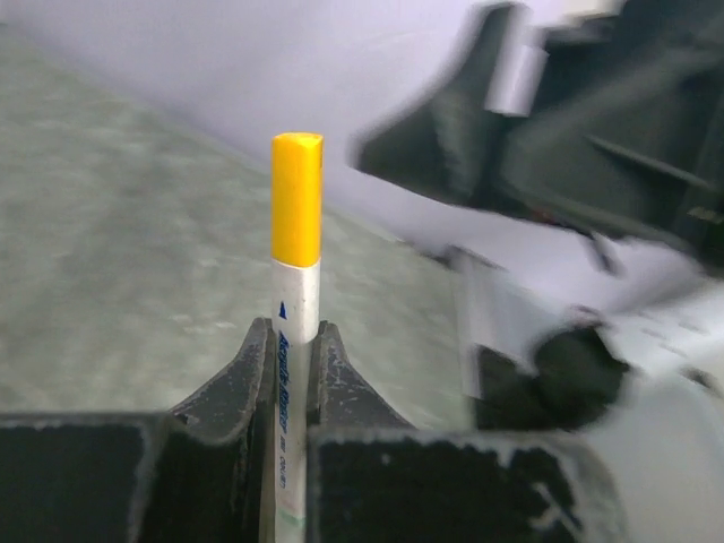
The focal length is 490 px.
Operator: Can you tell how far the spot at 158,169 is from the camera?
(A) 40.2 inches (B) 20.5 inches
Robot: (B)
Operator: What's the straight distance from the spot at 85,40 over to the spot at 158,169?
(A) 3.3 inches (B) 5.7 inches (C) 9.6 inches (D) 2.0 inches
Robot: (C)
Operator: What is the depth value of the spot at 85,40?
(A) 5.8 inches (B) 11.7 inches (C) 23.7 inches
Robot: (C)
Operator: Find the depth of the spot at 190,307.
(A) 16.9 inches (B) 29.7 inches
Robot: (A)
Operator: Measure how far the spot at 190,307 and the spot at 177,234 are from each other.
(A) 2.2 inches (B) 3.5 inches
Robot: (B)
